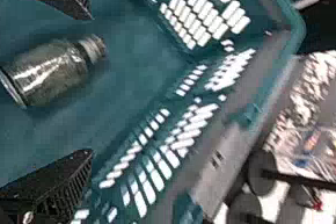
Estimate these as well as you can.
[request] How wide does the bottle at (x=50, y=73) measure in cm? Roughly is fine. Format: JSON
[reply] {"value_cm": 6}
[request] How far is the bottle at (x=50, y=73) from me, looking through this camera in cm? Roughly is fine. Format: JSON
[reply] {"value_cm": 31}
